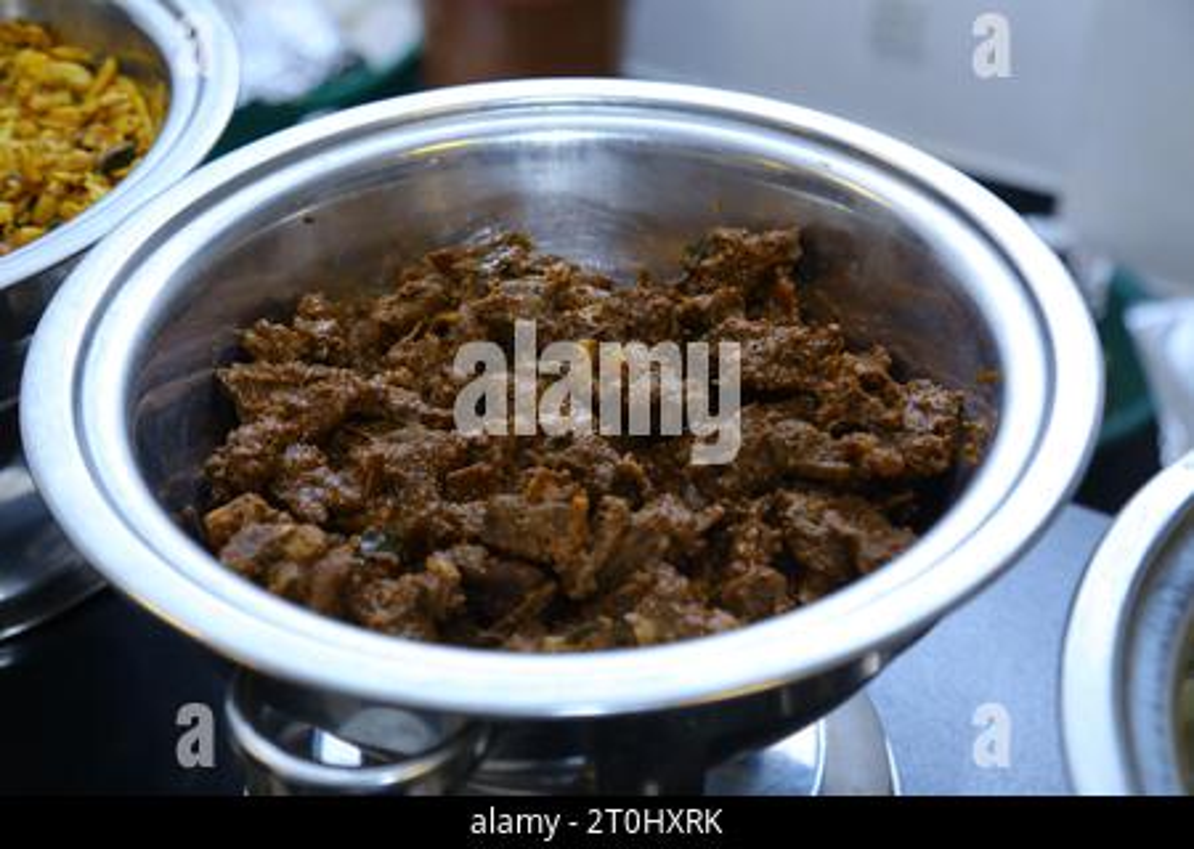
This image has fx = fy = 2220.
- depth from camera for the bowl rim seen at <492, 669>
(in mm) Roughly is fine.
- 669mm.
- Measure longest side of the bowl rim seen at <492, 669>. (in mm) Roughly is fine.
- 327mm.
